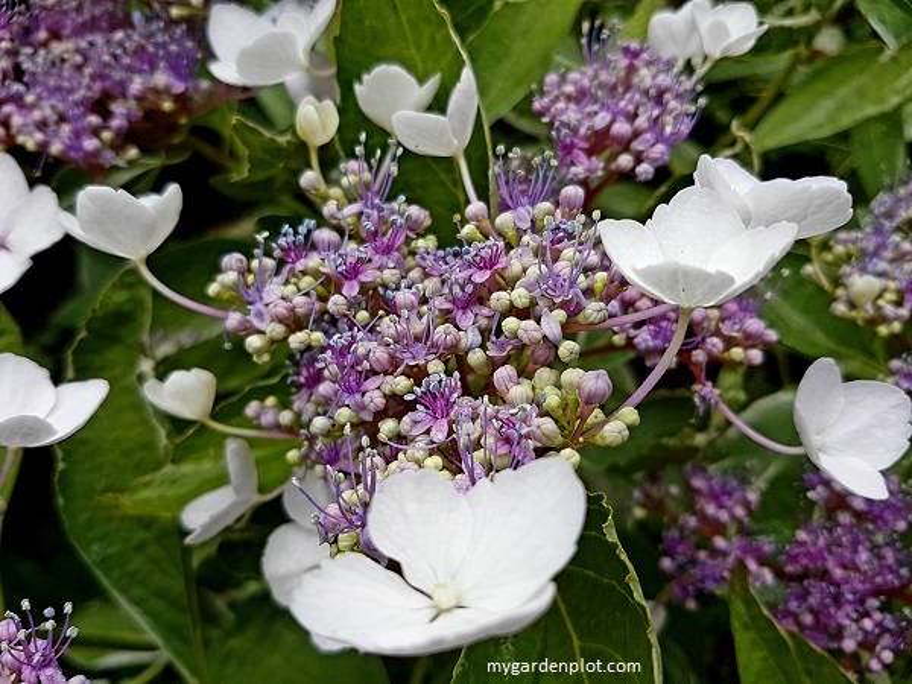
Please verify whether the lens is less than 7 cm from the surface at (x=636, y=257). Reply YES or NO.

NO.

Checking: how far is the white sterile floret near (x=449, y=563) from my camera right now? No need to be exact. Answer in a sentence.

In camera coordinates, the white sterile floret near (x=449, y=563) has a depth of 17 cm.

Depth estimate for the flower stem near (x=623, y=319), please. No need to be exact. Answer in a sentence.

The camera sees the flower stem near (x=623, y=319) at a depth of 19 cm.

is the surface at (x=759, y=511) more distant from the lens than the white petal near (x=520, y=534)
Reply YES or NO.

YES.

How far away does the flower bud cluster near (x=850, y=575) sit from the point where this was shot? No need to be exact. Answer in a sentence.

The flower bud cluster near (x=850, y=575) has a depth from the camera of 21 cm.

